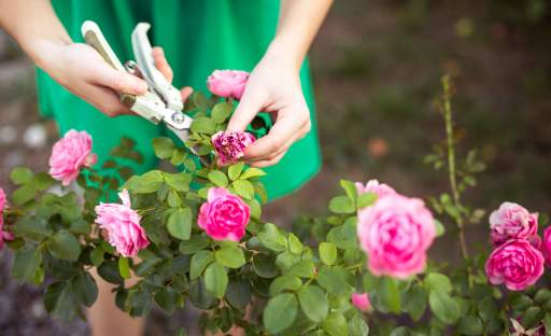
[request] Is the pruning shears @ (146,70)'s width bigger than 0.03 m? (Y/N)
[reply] Y.
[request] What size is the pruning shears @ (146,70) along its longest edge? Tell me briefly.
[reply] Tip to tip, the pruning shears @ (146,70) measures about 0.2 m.
